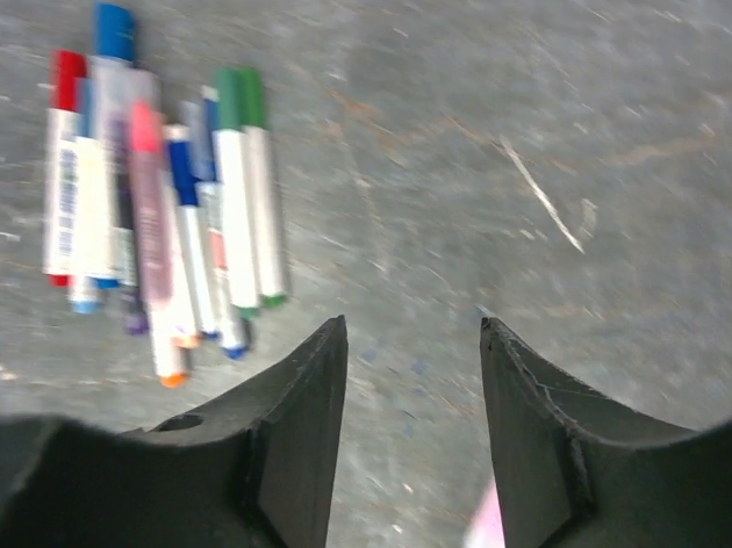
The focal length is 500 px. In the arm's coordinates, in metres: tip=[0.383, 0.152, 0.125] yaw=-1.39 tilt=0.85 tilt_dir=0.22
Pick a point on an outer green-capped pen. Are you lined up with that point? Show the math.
Outer green-capped pen: at (266, 211)
Where the gripper would land if it went straight down: (426, 293)
Error right in the image ≈ -0.082 m
Error up in the image ≈ 0.043 m
Image right, in the arm's axes = (cos(yaw), sin(yaw)) = (cos(-1.39), sin(-1.39)) = (0.180, -0.984)
Image up, in the arm's axes = (-sin(yaw), cos(yaw)) = (0.984, 0.180)
Move = error right · image right + error up · image up = -0.082 · (0.180, -0.984) + 0.043 · (0.984, 0.180) = (0.028, 0.088) m
New position = tip + move = (0.383, 0.152) + (0.028, 0.088) = (0.411, 0.240) m
Distance to move = √(0.028² + 0.088²) = 0.092 m
Lined up (within 0.02 m)? 0.092 ≥ 0.02, so no
